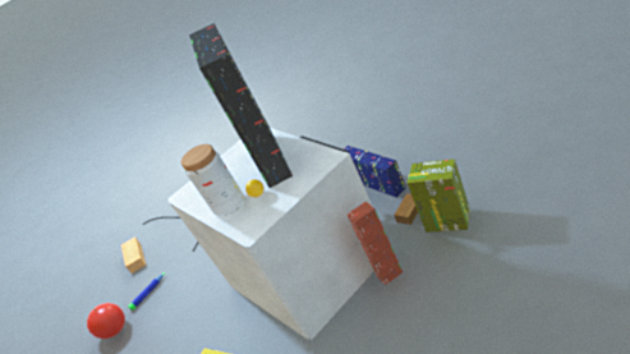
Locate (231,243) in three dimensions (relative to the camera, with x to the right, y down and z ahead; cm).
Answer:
(-15.2, 12.4, 111.1)

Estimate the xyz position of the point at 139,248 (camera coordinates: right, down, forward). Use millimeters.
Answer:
(-477, 197, 1674)

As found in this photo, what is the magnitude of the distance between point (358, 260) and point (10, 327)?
1005 millimetres

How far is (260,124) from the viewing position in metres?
1.085

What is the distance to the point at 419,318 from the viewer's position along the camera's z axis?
1.145m

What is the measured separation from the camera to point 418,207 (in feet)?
4.152

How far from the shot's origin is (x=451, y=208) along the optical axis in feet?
4.067

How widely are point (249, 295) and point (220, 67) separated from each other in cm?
56.2

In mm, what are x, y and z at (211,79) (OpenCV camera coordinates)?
(-174, -165, 1018)

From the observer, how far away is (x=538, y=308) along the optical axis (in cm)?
105.3

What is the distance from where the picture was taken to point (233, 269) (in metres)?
1.267

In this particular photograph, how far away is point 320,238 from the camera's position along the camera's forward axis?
1.156 metres

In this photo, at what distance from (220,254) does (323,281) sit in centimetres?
23.2

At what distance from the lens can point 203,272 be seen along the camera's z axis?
4.966 ft

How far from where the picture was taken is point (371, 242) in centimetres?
117.3
